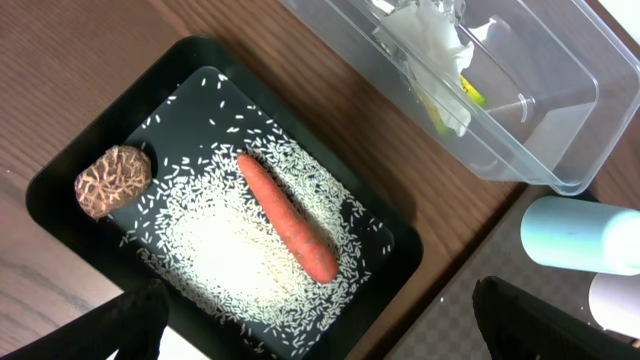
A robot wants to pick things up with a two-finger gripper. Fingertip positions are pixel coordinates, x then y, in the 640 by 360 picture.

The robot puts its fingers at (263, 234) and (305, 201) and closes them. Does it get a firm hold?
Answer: Yes

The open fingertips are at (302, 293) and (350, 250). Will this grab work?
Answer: No

